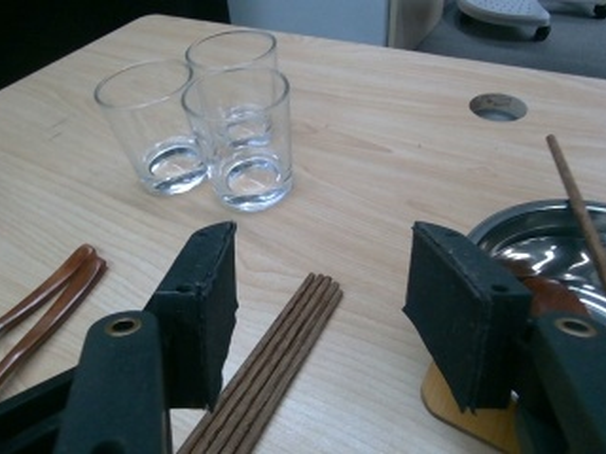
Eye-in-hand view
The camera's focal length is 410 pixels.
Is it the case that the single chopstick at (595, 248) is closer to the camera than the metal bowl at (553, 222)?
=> Yes.
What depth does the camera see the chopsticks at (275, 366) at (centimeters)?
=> Around 22.5 cm.
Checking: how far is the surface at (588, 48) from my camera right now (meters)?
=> Around 1.593 m.
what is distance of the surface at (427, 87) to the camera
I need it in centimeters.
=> Around 41.9 cm.
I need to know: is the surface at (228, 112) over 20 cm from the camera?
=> Yes.
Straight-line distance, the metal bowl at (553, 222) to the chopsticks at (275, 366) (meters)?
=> Around 0.171 m.
